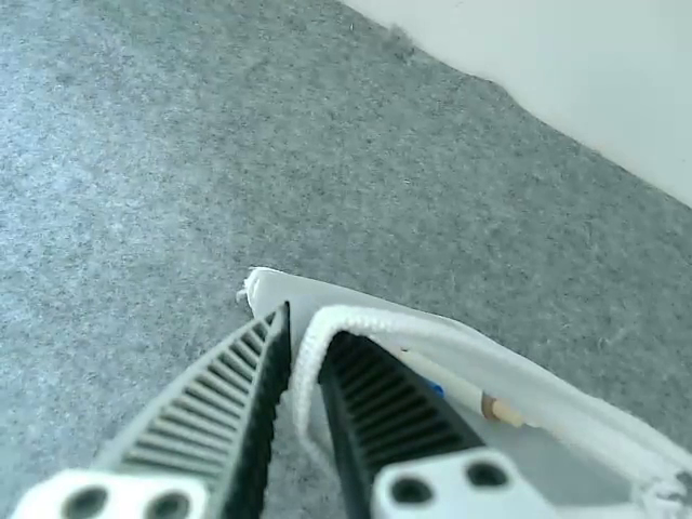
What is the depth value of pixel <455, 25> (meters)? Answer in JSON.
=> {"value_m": 0.37}
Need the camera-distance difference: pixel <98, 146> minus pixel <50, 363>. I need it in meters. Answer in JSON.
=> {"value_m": 0.06}
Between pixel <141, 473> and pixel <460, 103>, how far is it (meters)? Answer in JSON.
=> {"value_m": 0.37}
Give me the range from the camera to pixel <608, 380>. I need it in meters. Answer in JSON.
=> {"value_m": 0.31}
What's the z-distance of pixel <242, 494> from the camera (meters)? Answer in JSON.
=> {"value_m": 0.08}
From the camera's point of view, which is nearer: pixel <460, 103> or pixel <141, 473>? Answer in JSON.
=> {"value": "pixel <141, 473>"}
